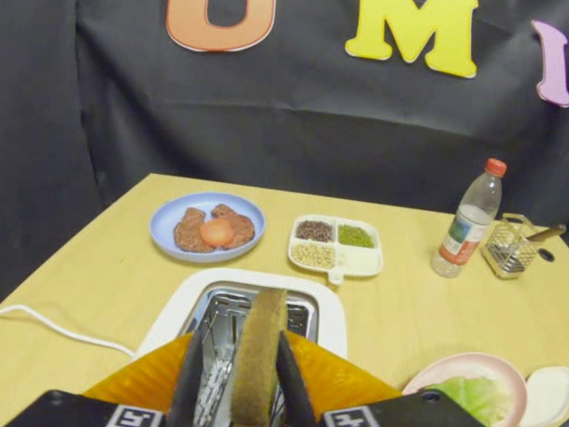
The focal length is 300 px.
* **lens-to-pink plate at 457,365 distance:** 273 millimeters
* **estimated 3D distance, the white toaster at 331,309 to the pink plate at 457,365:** 248 millimeters
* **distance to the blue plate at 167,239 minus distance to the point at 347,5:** -86 millimeters
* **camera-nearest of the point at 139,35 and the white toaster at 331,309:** the white toaster at 331,309
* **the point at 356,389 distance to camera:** 88 millimeters
